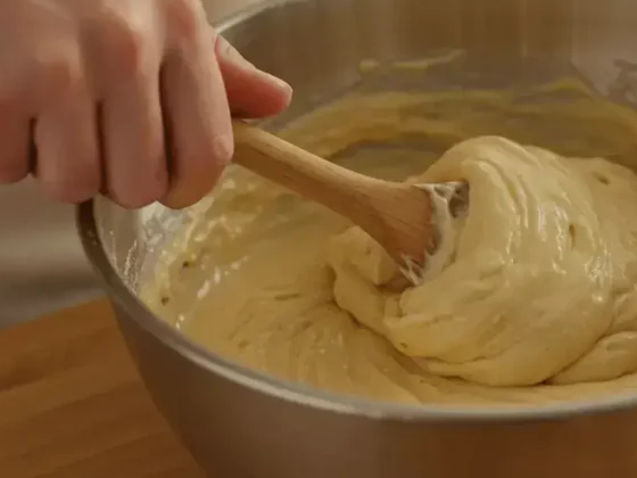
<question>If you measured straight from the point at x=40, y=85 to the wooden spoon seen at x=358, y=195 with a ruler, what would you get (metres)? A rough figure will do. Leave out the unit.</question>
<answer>0.15</answer>
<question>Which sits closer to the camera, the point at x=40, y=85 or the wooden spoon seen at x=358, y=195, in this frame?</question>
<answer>point at x=40, y=85</answer>
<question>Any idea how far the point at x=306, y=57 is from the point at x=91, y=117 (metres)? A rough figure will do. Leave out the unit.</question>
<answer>0.17</answer>
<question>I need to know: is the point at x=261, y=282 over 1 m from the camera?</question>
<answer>no</answer>
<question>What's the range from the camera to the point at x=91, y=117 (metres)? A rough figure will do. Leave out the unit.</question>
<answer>0.50</answer>
